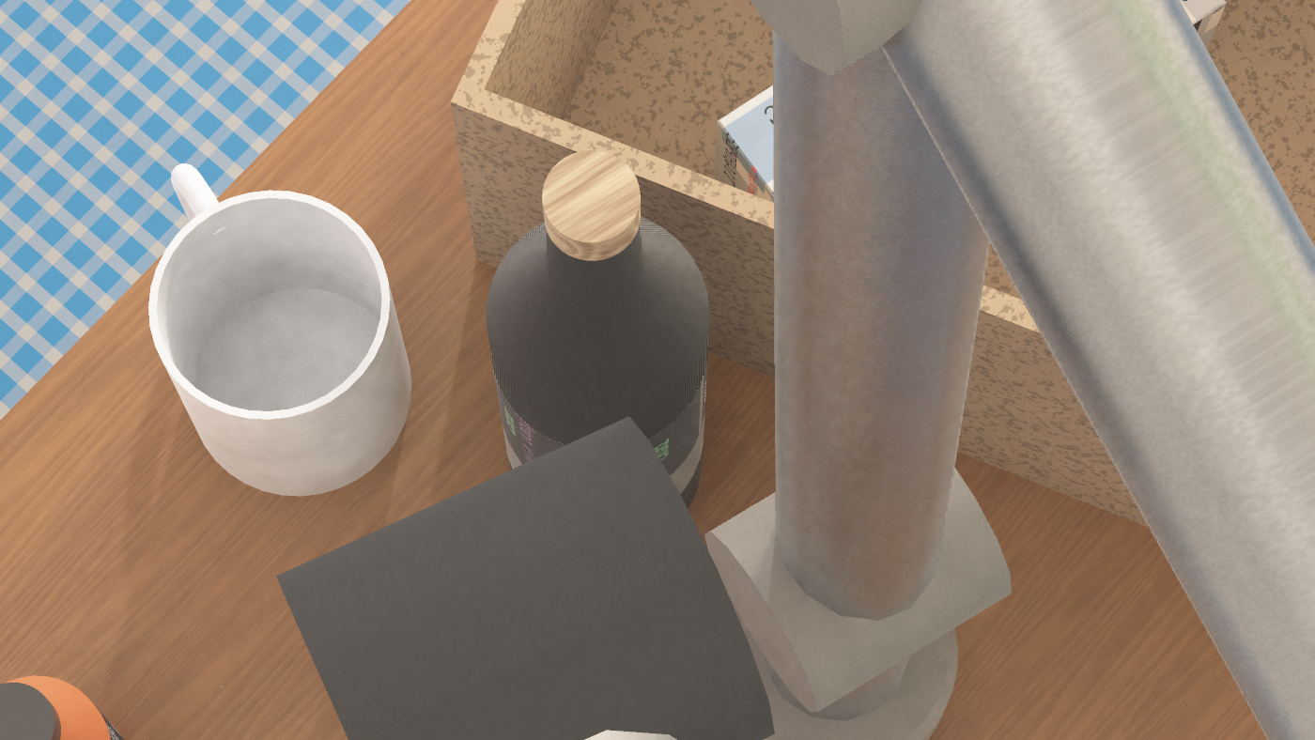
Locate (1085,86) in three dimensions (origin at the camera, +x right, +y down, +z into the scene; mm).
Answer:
(79, -53, 592)

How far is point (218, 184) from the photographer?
222.4 centimetres

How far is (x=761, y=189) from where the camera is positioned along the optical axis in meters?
1.23

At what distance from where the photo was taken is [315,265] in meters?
1.25

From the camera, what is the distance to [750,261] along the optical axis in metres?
1.15

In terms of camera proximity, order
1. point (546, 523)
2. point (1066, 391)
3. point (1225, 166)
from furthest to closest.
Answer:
point (1066, 391), point (546, 523), point (1225, 166)

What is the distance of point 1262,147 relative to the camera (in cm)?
129.7

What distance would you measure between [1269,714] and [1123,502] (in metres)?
0.62

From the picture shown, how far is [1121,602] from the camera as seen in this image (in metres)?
1.24

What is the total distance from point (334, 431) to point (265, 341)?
0.315ft

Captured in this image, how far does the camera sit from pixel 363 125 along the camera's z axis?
130.3 cm

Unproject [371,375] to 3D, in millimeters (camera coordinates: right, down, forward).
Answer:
(-105, 2, 1170)

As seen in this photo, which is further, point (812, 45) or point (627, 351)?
point (627, 351)

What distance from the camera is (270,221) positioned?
1201 mm

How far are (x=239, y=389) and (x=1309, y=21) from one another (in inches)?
18.21

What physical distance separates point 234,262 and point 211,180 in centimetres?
101.0

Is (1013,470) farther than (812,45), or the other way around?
(1013,470)
